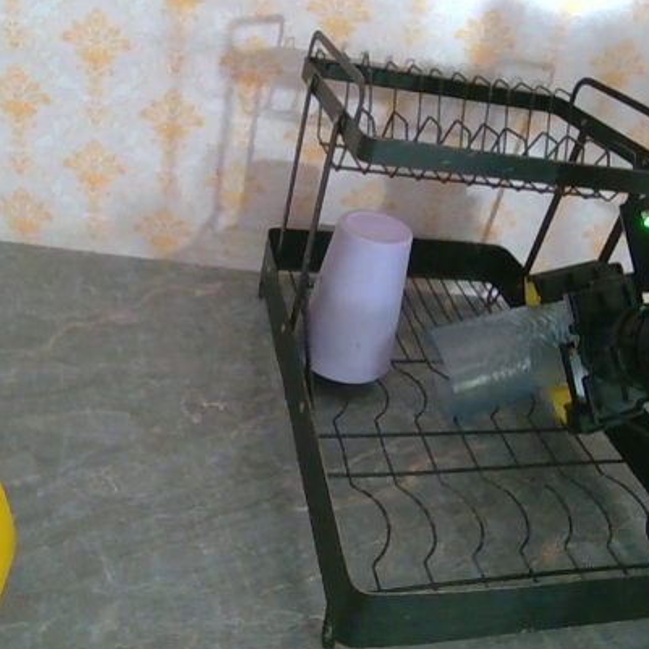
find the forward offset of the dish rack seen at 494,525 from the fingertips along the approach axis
Something like 25.8 centimetres.
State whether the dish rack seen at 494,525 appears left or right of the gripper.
Hmm, right.
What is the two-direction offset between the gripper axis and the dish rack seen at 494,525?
It's 11.3 centimetres right and 28.4 centimetres down.
